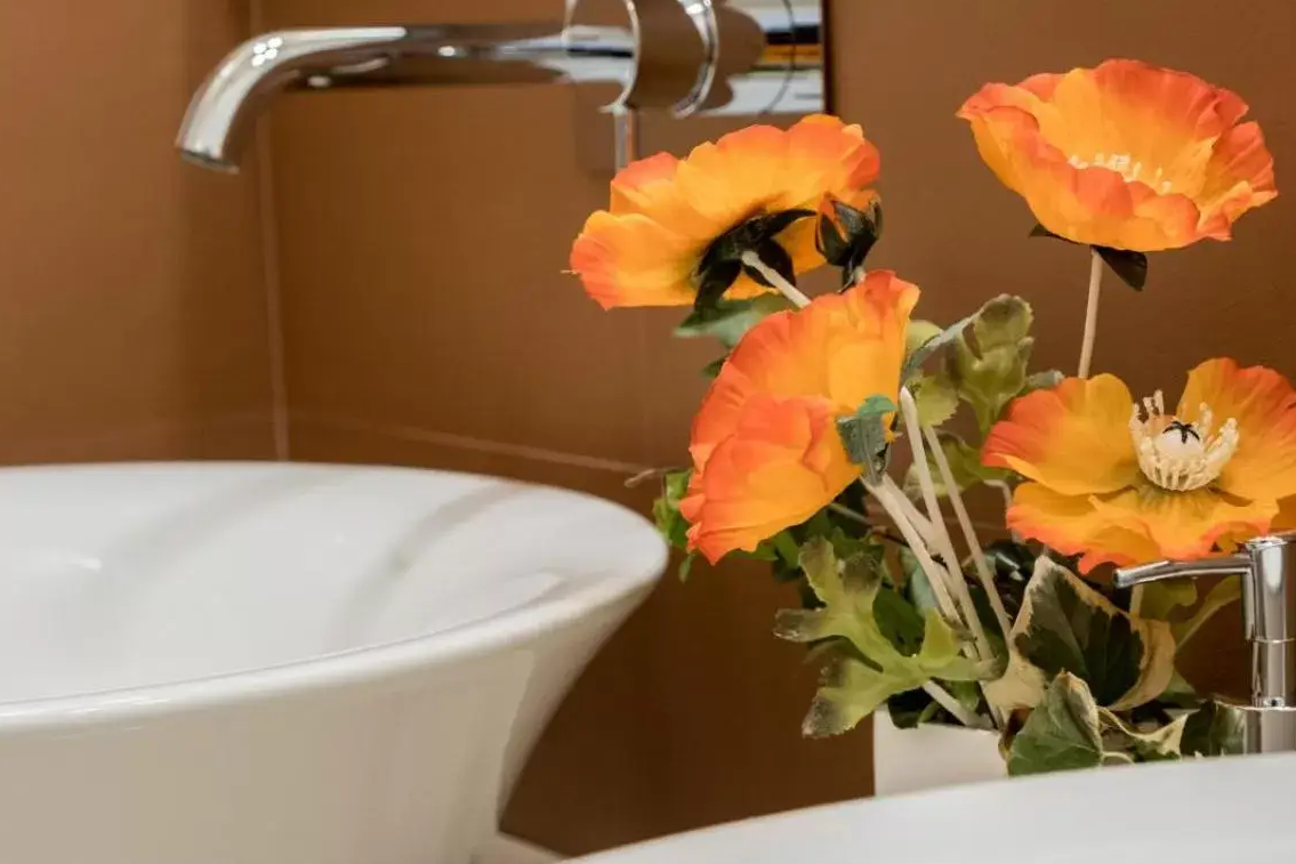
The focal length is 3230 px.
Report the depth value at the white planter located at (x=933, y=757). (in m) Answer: 0.897 m
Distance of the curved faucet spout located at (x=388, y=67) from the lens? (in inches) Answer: 43.5 in
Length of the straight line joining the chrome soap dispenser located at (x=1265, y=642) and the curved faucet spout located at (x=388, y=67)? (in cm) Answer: 40.0 cm
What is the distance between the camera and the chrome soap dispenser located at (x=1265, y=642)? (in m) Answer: 0.854 m
